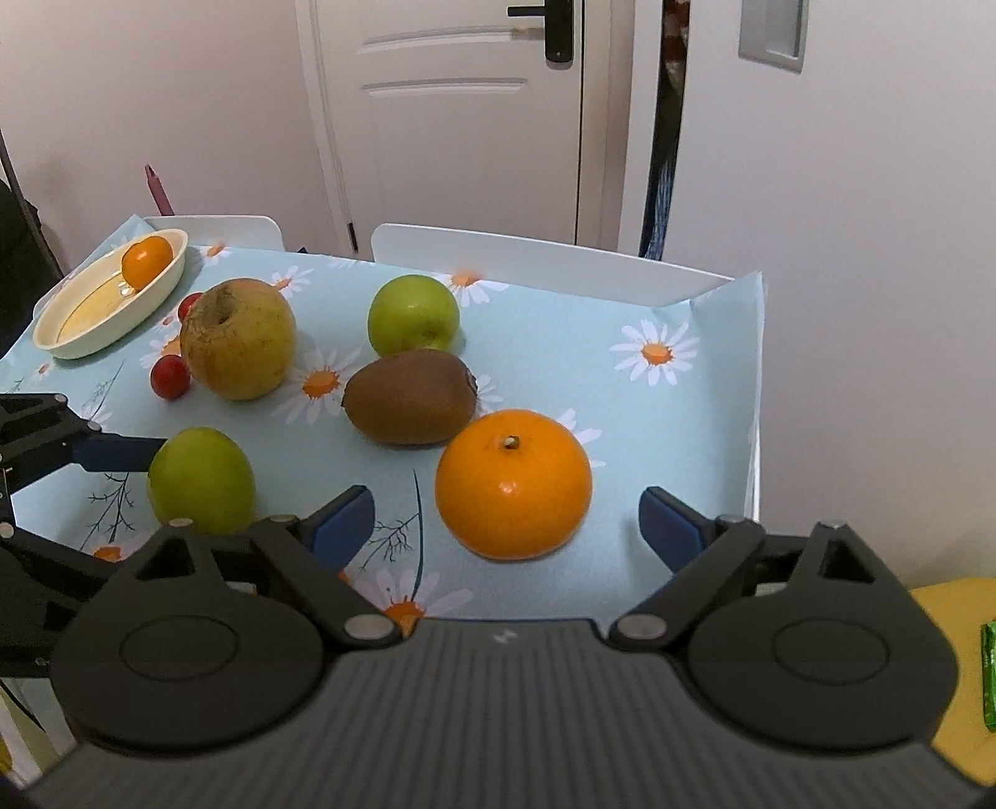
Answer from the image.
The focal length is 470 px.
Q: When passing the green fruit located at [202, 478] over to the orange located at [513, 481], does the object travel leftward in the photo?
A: no
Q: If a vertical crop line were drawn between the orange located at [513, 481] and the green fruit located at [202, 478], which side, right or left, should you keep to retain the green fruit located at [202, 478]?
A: left
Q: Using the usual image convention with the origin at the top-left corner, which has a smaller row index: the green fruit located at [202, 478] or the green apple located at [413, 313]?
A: the green apple
